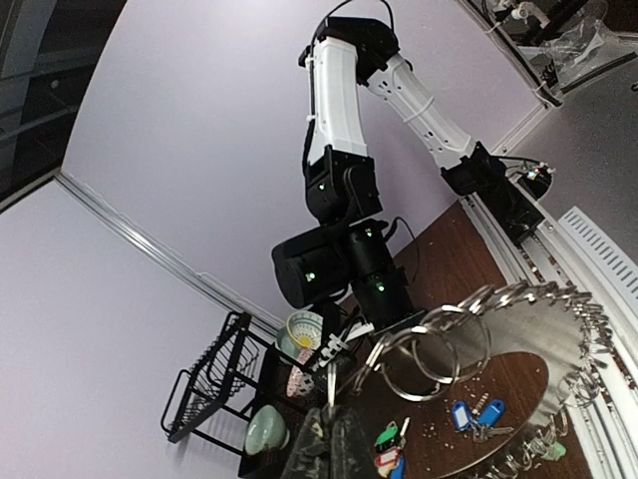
How far away from the viewer does point x=564, y=109 sit?
Answer: 54.7 cm
What's the extra depth of point x=120, y=218 beyond point x=521, y=187?
Answer: 33.3 cm
What is the distance between the camera and point x=559, y=271?
Answer: 39.6 cm
Who's closer to the camera, point x=277, y=383 or point x=581, y=160?
Answer: Point x=581, y=160
Judging from the image, how far is point x=564, y=109 from point x=559, y=271?
Answer: 40.0 cm
How far away does point x=294, y=213 sit from the point where this was shot?
Answer: 85.0 cm
